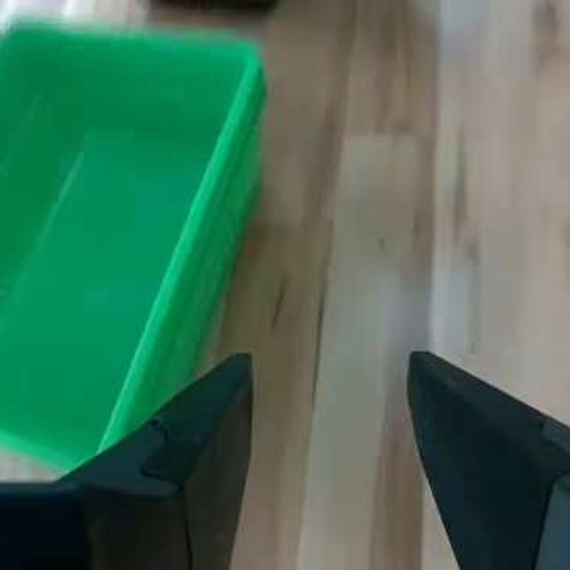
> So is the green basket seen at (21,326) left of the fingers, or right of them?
Left
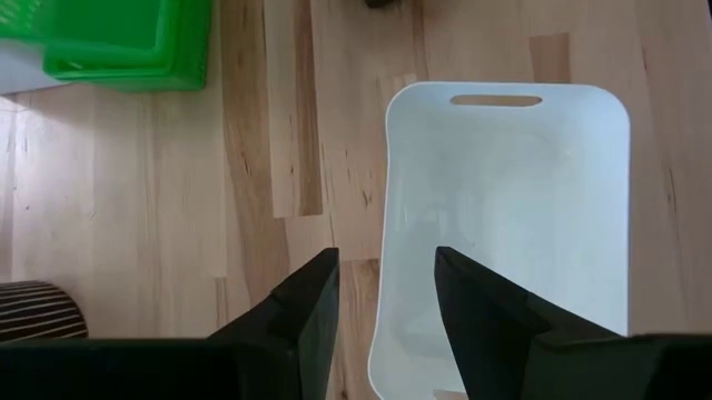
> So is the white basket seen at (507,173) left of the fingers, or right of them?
Right
